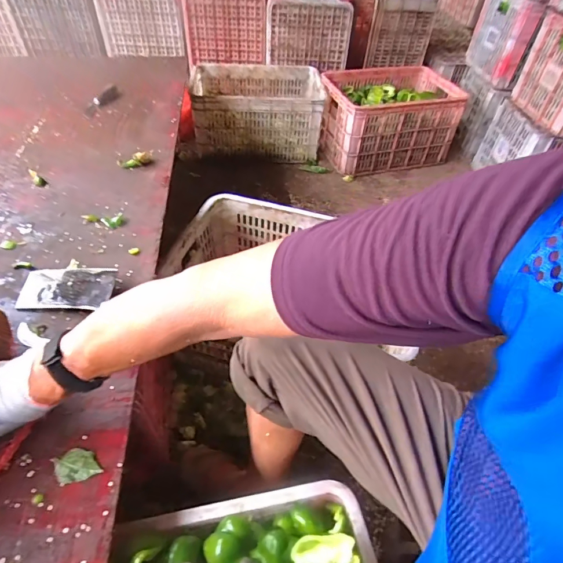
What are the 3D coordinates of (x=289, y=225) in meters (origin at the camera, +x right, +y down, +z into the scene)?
(0.019, -0.138, 0.951)

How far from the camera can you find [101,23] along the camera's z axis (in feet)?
5.206

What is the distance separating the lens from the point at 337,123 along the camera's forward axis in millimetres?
1445

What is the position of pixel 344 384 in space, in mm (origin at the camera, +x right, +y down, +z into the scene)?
(77, 126, 469)

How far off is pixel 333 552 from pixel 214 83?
168.2cm

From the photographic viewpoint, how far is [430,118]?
1.426 m

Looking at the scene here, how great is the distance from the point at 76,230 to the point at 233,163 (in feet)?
2.909

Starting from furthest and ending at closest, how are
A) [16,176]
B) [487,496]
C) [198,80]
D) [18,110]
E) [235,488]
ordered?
[198,80] → [18,110] → [16,176] → [235,488] → [487,496]

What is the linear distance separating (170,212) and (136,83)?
1.335ft

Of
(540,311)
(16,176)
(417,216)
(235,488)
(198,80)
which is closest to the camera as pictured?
(540,311)

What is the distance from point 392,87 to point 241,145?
65.5 centimetres

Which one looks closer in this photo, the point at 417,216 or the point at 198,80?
the point at 417,216

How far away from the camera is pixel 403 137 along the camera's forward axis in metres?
1.462

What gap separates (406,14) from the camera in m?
1.515

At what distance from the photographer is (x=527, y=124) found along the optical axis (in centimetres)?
130.7

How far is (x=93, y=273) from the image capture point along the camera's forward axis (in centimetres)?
65.6

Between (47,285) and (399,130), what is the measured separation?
1284 mm

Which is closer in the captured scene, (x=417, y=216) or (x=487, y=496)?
(x=417, y=216)

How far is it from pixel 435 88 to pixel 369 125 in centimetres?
40.3

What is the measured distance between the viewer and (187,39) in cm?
159.3

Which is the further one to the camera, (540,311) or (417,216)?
(417,216)

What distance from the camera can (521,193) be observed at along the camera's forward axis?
0.644 feet

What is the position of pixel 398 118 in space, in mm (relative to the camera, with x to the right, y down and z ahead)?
(427, -593, 1404)
